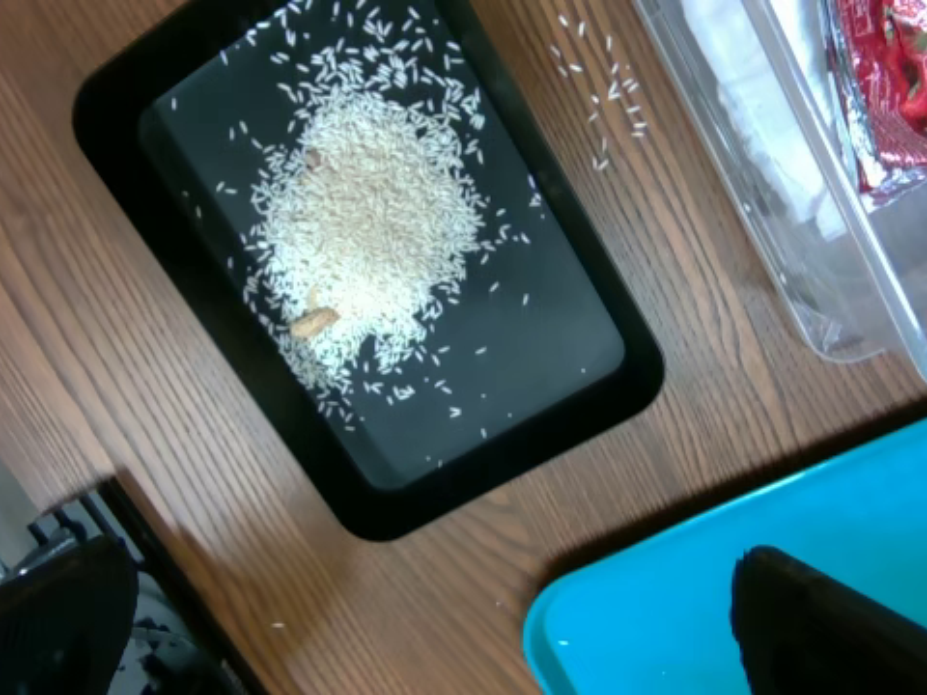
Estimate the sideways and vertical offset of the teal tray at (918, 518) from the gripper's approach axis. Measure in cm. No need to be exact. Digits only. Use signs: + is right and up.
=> (+27, -17)
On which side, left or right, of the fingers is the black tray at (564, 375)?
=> right
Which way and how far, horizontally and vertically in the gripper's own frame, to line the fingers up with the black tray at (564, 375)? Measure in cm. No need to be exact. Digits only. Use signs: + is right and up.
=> (+7, -9)
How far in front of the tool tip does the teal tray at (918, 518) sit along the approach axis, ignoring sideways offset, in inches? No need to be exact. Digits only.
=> 8
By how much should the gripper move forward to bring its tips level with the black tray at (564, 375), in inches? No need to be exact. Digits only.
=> 9
